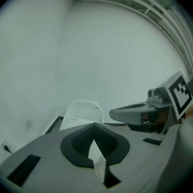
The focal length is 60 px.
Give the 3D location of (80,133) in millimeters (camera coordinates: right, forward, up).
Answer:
(-20, 65, -49)

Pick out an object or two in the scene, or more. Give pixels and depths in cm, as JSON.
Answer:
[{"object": "toilet", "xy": [82, 112], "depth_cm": 53.8}]

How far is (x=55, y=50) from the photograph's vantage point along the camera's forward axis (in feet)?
1.75

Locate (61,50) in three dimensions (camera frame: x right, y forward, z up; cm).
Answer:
(-48.1, 58.5, 65.9)

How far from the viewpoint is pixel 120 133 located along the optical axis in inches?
2.46

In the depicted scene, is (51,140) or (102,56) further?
(102,56)

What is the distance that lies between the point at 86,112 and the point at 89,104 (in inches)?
3.40

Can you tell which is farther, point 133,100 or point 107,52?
point 133,100

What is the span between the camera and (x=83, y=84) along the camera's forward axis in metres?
0.76

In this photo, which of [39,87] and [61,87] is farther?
[61,87]

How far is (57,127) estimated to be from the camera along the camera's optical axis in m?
0.76

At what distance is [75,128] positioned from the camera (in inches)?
2.99

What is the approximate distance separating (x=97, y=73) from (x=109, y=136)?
74.7 cm

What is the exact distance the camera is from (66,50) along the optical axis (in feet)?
1.94

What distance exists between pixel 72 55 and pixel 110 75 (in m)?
0.58

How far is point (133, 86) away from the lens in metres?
0.78

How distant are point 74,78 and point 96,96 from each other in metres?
0.40

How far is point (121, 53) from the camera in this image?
2.089 ft
